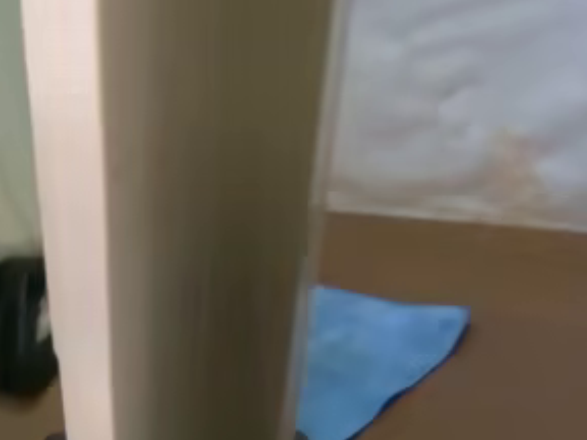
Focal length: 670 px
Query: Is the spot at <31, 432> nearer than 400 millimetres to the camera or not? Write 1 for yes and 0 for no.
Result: 0
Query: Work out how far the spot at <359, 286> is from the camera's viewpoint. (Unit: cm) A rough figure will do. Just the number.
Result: 78
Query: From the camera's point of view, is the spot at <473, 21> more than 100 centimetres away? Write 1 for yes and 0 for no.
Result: 0
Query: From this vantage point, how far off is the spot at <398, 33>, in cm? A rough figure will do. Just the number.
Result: 79
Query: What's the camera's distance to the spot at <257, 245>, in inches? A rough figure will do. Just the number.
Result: 2
